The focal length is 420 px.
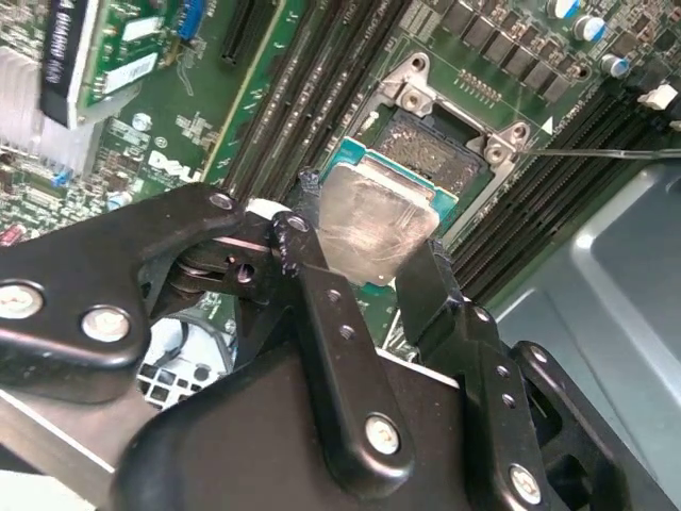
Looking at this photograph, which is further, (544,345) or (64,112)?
(544,345)

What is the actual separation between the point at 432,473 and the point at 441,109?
0.505 feet

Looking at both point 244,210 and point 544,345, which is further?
point 544,345

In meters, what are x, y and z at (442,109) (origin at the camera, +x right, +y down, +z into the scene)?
(0.045, -0.063, 0.183)

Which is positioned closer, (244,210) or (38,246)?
(38,246)

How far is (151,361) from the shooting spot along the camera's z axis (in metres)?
0.291

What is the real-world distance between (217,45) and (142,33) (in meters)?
0.048

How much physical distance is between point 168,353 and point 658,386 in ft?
0.882

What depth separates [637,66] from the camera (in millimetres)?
168

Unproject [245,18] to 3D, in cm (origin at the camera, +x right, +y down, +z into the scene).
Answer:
(-3.5, -8.8, 15.7)

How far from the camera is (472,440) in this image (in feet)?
0.248

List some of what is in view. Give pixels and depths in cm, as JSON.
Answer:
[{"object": "cpu", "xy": [378, 219], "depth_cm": 14.4}]

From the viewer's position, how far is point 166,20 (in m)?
0.141

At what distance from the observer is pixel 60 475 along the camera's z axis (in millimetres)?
56

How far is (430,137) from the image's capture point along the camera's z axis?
0.188 metres

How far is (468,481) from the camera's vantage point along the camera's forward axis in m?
0.069

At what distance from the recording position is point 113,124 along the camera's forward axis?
0.626 feet

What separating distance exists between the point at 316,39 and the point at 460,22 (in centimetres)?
5.7
